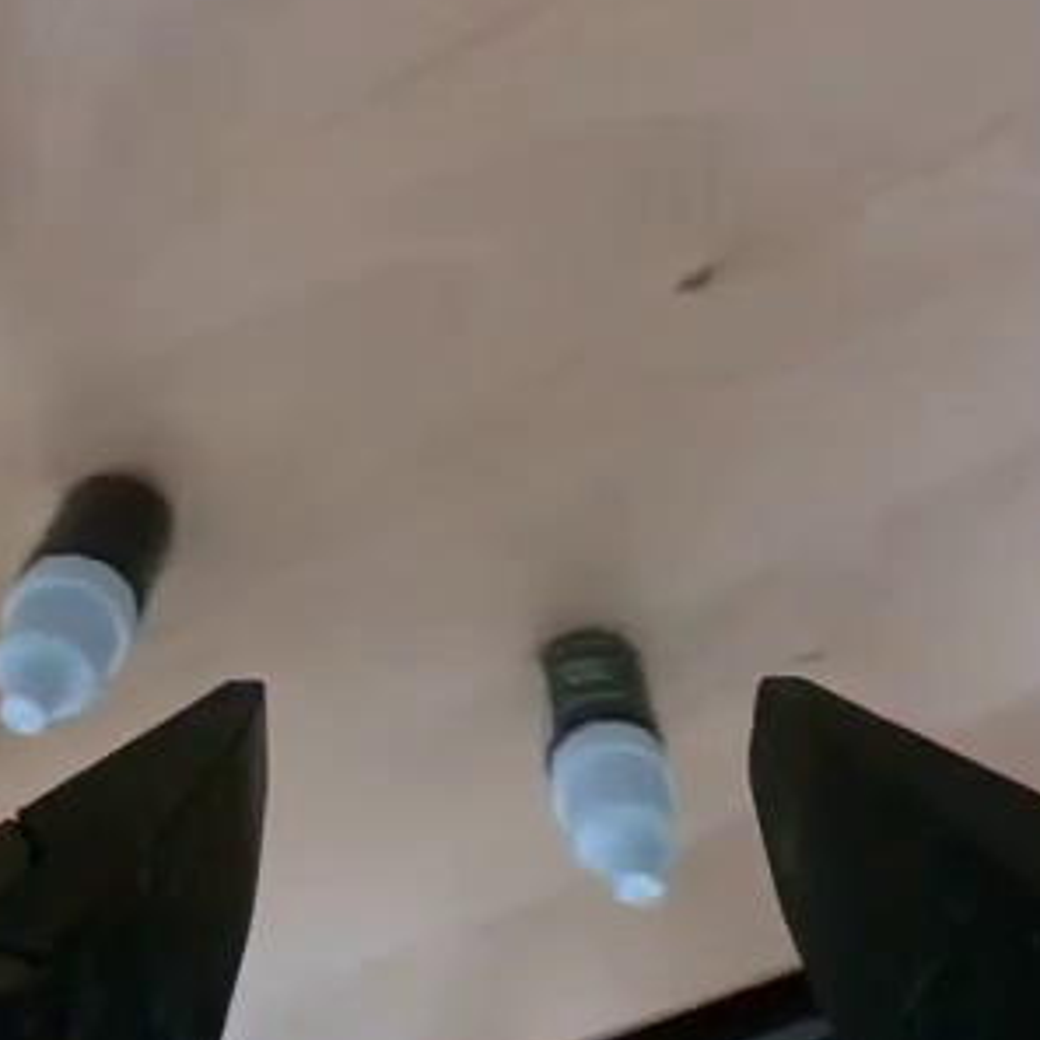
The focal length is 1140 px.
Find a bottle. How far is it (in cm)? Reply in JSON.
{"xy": [75, 604], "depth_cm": 15.2}
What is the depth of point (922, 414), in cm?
16.8
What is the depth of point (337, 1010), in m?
0.234
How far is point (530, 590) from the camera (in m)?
0.184
